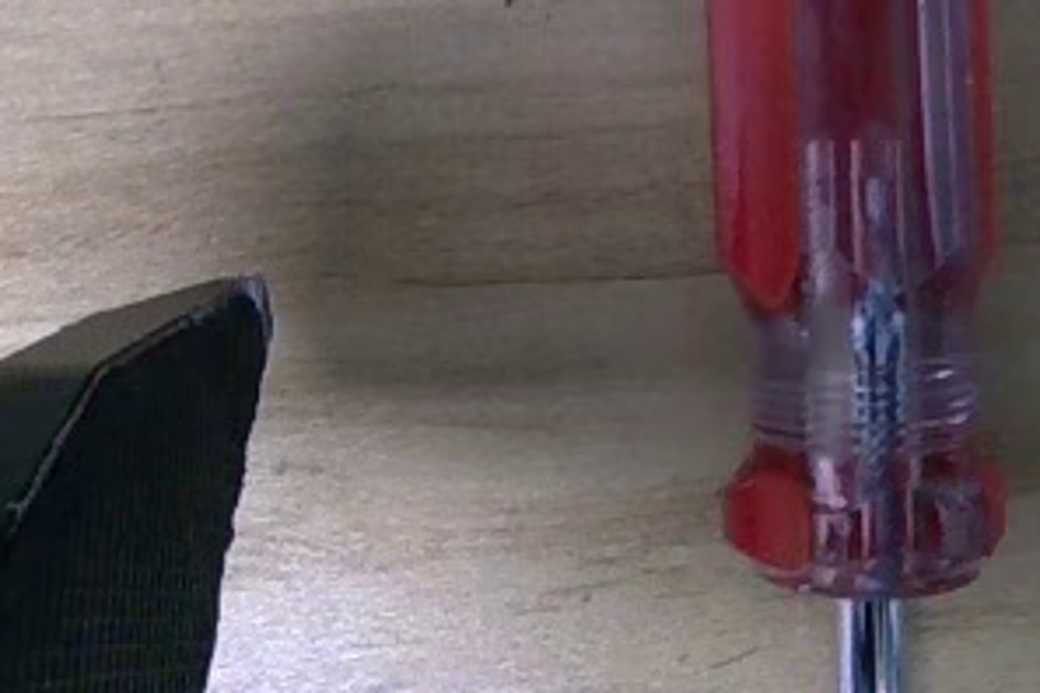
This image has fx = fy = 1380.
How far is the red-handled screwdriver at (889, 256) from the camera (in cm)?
10.7
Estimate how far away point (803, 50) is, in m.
0.105
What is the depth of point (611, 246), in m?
0.119
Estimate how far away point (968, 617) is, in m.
0.120
